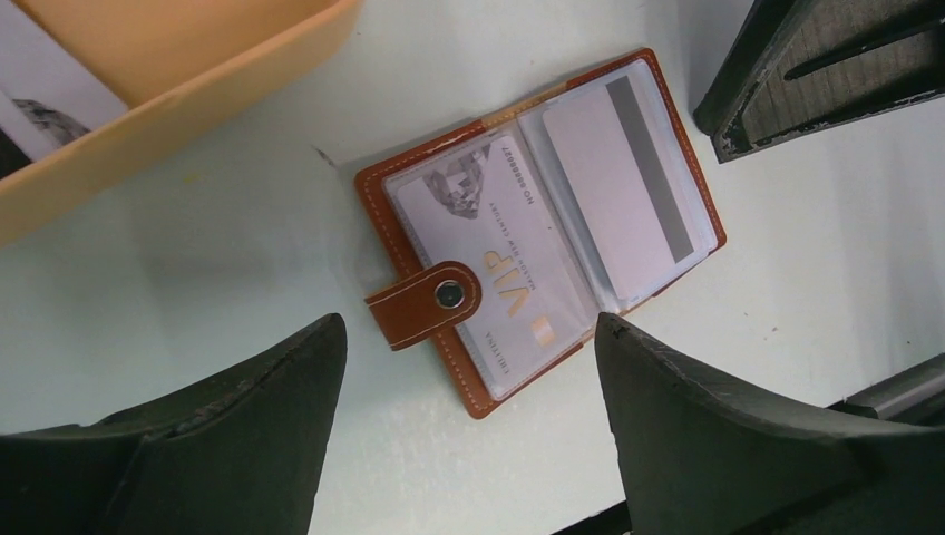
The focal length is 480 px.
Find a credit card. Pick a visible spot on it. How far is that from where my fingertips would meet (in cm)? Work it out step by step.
Where the fingertips would meet: at (469, 326), depth ~ 14.9 cm
Credit card: at (477, 220), depth ~ 18.3 cm
Forward = object depth - fingertip depth = 18.3 - 14.9 = 3.4 cm
Right of the fingertips ~ 0.3 cm
Down from the fingertips ~ -3.7 cm
Distance = sqrt(forward**2 + right**2 + down**2) = sqrt(3.4**2 + 0.3**2 + (-3.7)**2) = 5.0 cm
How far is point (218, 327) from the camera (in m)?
0.157
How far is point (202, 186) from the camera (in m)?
0.155
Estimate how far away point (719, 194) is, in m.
0.246
